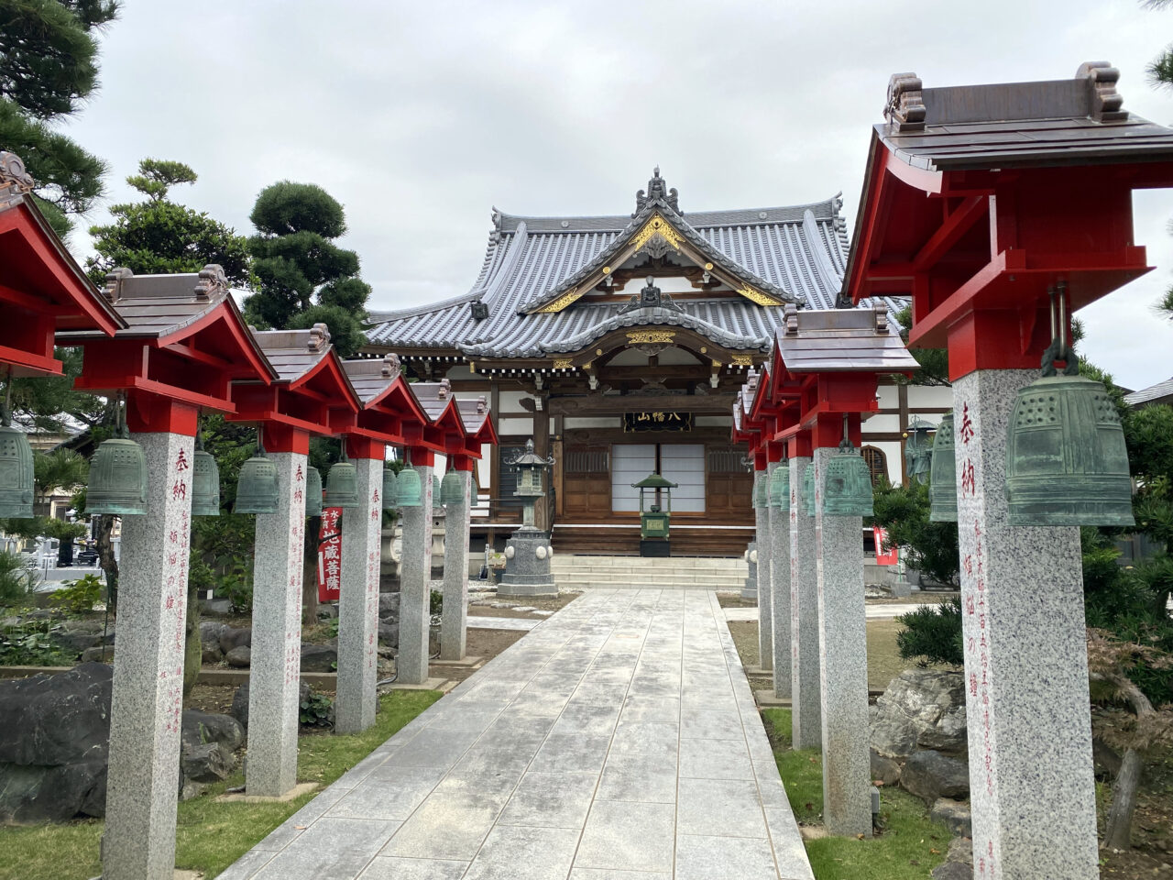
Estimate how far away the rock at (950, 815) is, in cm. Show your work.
Opposite edges: (930, 816), (971, 816)
Physical span: about 27.8 cm
Apparent span = 971 - 930 = 41 px
Focal length: about 750 px
Distance = focal length * physical span / apparent span = 750 * 27.8 / 41 = 508.5 cm
